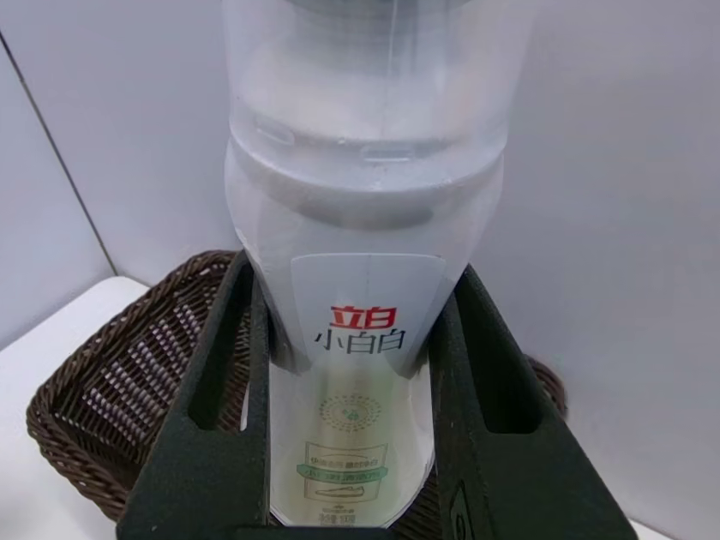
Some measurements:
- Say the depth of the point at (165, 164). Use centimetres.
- Approximately 43.4 centimetres.
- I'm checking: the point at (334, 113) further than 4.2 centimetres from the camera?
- Yes.
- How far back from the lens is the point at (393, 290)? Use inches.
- Estimated at 3.4 inches.
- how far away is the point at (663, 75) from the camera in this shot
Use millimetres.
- Its depth is about 209 millimetres.
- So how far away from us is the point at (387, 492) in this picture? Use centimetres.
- That's 11.7 centimetres.
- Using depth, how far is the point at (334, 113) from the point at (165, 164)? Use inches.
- Roughly 15.6 inches.
